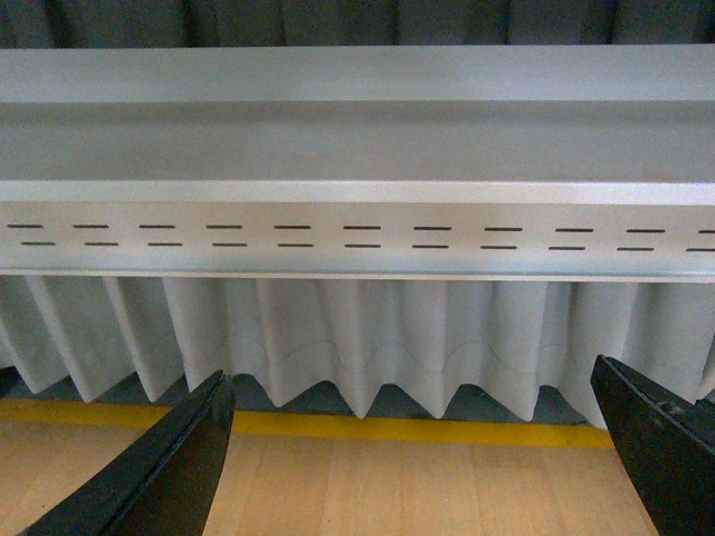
Question: Could you estimate how far the spot at (670, 511) is from the camera?
Answer: Roughly 78 millimeters from the viewpoint.

Question: Give the depth of the spot at (659, 444) relative to the camera.
Answer: Roughly 78 millimeters.

Question: Please report the distance between the lens and the spot at (296, 362).
Answer: Its depth is about 763 millimeters.

Question: what is distance between the spot at (555, 363) and the spot at (369, 450)
Answer: Just about 347 millimeters.

